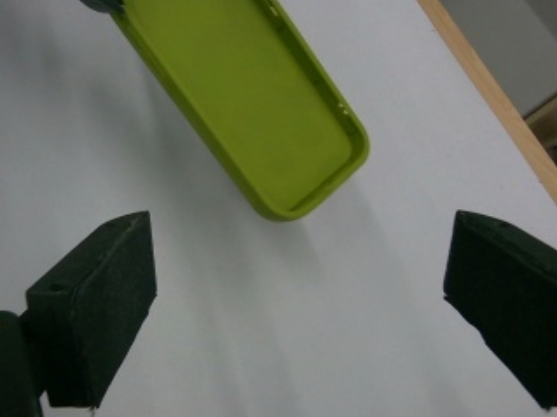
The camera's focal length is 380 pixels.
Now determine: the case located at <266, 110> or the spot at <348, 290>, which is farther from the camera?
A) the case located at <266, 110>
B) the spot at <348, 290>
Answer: B
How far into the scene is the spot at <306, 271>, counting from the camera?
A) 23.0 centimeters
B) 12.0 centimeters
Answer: A
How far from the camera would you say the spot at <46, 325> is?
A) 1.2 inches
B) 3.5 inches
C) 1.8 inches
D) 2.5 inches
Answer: D
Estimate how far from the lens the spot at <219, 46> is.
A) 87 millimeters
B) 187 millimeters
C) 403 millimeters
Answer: B
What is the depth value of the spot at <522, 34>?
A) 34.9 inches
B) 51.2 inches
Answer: B
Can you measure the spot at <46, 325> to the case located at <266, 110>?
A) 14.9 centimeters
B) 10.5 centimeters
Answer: A
